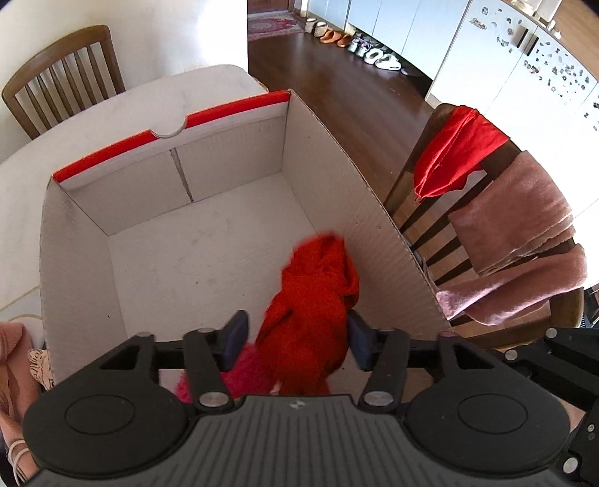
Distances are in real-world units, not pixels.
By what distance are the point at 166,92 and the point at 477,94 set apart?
171.5cm

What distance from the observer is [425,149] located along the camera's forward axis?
0.447 m

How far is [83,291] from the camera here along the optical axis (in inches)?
6.20

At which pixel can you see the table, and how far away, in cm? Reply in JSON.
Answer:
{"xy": [124, 101], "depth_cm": 33.4}

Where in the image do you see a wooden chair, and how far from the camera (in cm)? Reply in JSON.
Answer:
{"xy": [423, 210], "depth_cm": 57.2}

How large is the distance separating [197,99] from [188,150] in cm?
20.6

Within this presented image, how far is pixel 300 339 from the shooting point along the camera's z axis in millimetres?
116

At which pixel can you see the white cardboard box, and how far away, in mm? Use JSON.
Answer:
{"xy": [75, 240], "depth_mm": 164}

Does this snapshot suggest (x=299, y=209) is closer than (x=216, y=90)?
Yes

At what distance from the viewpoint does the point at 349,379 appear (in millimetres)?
214

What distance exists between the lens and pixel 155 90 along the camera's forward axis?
1.137 feet

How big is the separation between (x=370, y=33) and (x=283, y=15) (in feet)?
3.345

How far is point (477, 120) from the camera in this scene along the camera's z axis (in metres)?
0.354

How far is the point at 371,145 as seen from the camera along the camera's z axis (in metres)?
1.376

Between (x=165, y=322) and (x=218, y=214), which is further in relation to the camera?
(x=218, y=214)

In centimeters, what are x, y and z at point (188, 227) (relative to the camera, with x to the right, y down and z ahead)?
(-10.5, -2.1, 25.6)

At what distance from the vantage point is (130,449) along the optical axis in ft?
0.125

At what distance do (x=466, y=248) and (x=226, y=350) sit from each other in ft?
1.659

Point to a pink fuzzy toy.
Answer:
(240, 375)

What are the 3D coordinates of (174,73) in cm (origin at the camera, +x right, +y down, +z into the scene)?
(-52.1, -74.8, 93.5)

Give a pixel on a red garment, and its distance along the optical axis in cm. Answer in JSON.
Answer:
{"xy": [457, 150], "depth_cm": 39.8}

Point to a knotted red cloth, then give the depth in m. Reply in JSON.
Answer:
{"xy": [311, 311], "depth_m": 0.121}
